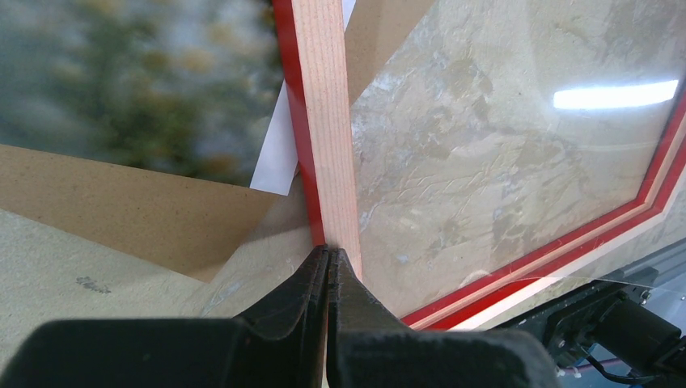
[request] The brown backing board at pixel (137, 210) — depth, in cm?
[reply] 12.5 cm
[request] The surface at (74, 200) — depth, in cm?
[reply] 11.4 cm
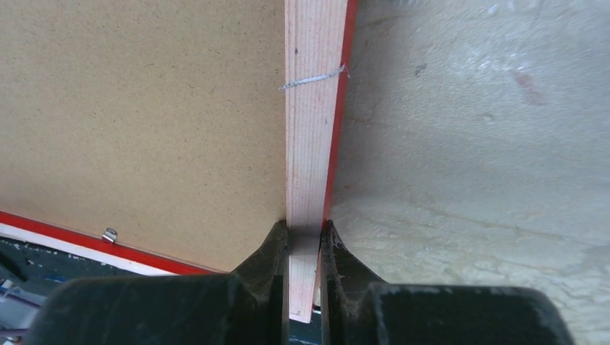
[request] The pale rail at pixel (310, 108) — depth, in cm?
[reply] 10.1 cm
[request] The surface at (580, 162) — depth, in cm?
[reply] 11.5 cm
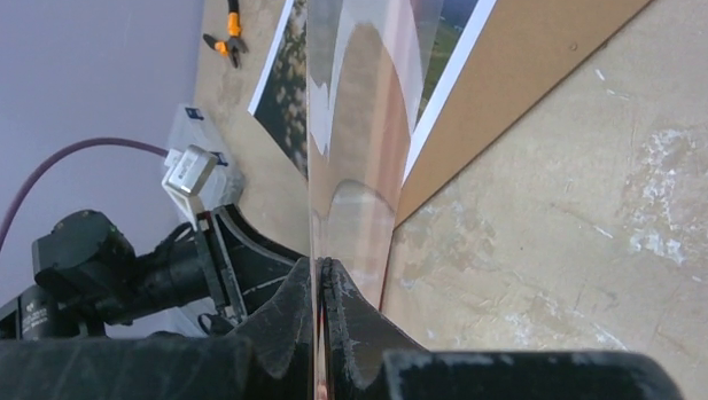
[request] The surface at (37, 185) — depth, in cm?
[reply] 72.4 cm
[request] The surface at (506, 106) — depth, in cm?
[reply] 36.6 cm
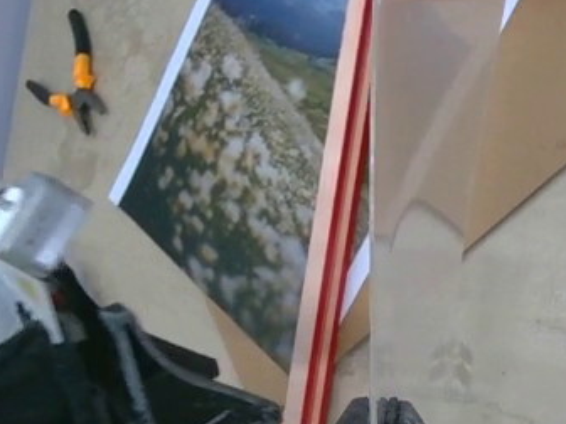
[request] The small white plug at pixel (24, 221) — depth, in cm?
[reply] 34.1 cm
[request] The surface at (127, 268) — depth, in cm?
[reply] 69.1 cm
